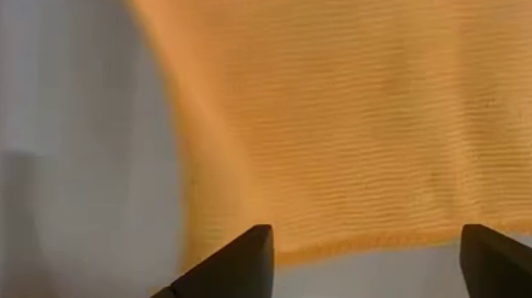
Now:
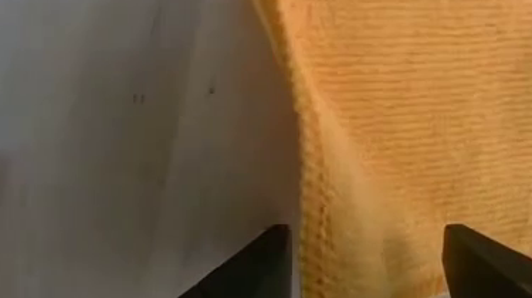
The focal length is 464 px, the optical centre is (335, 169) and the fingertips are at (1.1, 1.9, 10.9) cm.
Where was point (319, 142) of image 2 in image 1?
[202, 148]
